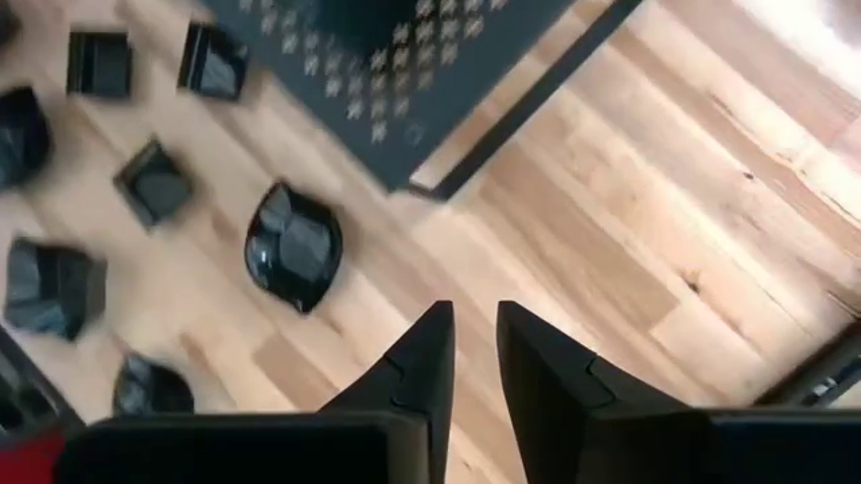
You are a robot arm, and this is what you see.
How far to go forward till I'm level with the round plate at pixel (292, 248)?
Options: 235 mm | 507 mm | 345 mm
235 mm
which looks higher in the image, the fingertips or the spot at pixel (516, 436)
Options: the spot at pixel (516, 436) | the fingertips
the fingertips
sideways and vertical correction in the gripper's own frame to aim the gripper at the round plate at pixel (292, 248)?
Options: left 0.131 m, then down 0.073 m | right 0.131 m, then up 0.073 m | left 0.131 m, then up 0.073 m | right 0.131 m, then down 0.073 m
left 0.131 m, then down 0.073 m
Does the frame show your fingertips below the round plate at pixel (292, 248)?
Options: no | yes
yes
